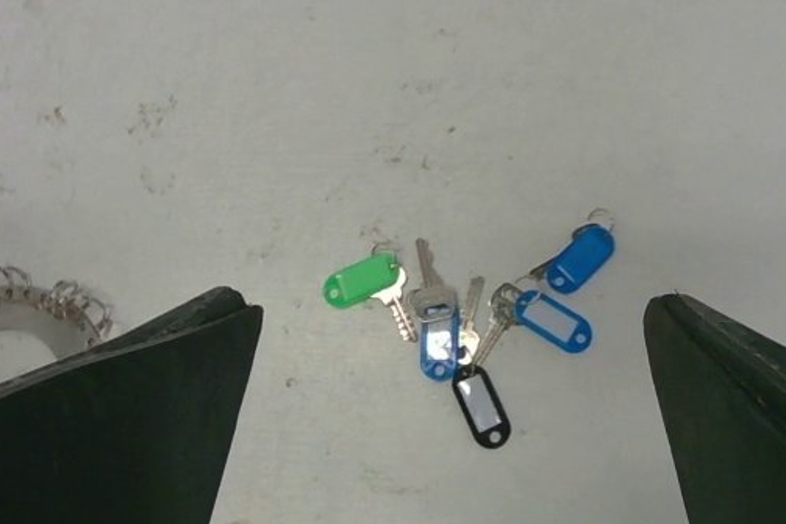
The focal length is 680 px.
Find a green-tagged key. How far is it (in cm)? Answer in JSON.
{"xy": [361, 279], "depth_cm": 41.0}
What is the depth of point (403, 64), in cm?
45.8
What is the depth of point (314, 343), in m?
0.40
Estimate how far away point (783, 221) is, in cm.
41.3
